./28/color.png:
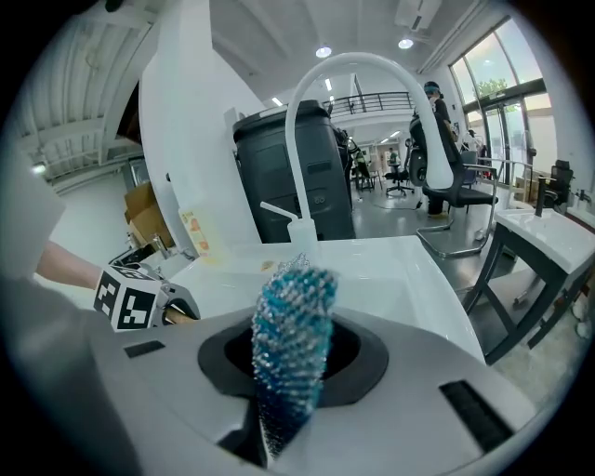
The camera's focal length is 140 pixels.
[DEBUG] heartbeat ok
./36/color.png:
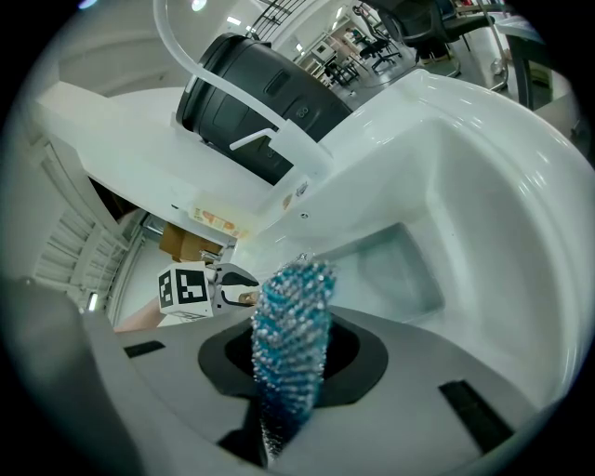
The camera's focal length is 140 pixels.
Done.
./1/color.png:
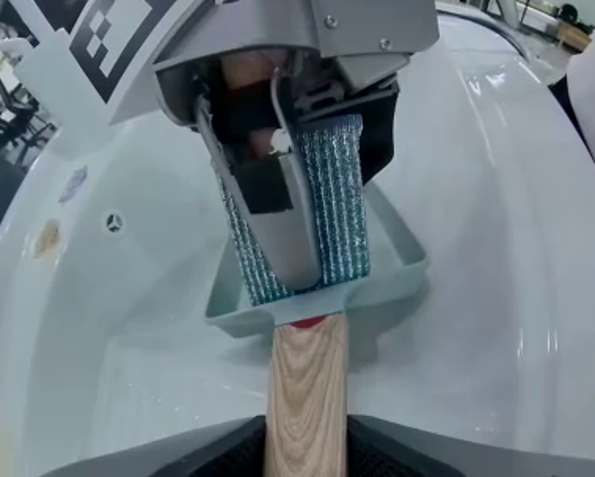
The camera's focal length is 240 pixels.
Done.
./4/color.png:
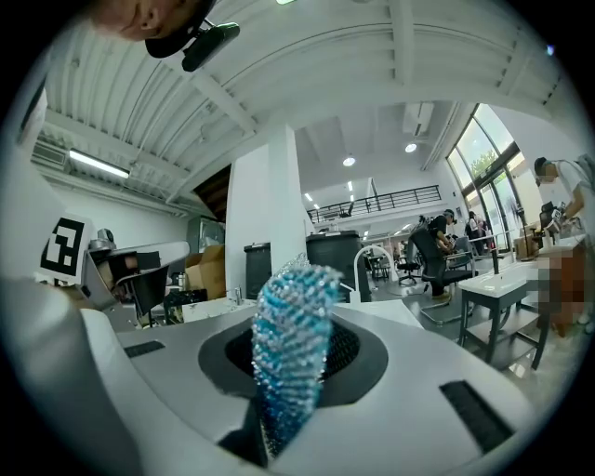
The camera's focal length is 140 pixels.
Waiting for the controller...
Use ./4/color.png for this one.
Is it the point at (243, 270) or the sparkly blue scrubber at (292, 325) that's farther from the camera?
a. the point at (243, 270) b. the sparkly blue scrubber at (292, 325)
a.

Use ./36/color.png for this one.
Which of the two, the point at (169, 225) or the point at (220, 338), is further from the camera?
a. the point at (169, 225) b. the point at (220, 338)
a.

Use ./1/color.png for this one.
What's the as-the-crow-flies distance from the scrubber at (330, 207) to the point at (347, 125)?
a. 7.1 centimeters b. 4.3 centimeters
b.

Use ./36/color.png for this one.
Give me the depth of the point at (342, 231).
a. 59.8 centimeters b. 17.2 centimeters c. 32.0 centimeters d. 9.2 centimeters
c.

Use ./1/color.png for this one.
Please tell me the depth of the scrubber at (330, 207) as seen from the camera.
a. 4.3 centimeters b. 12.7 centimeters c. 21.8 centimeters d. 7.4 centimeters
b.

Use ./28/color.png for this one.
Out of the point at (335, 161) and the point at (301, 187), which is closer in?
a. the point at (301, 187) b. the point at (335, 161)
a.

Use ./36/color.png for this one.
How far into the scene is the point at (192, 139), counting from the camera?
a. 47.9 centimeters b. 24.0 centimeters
a.

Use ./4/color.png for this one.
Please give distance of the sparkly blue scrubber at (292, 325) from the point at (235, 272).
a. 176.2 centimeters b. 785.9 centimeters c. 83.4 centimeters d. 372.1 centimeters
a.

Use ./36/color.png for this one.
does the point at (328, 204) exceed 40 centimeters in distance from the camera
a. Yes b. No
b.

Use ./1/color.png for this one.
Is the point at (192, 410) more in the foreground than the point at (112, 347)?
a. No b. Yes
b.

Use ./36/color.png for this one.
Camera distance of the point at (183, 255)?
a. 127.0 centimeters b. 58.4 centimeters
a.

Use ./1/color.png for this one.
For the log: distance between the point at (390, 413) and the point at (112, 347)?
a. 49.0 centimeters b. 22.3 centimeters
b.

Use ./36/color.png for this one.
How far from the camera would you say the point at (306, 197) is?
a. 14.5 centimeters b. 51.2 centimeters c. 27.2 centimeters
c.

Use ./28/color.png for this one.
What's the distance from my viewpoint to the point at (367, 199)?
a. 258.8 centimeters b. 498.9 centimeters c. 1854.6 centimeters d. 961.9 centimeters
a.

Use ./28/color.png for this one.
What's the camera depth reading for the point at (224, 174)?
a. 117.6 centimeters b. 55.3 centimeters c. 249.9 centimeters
b.

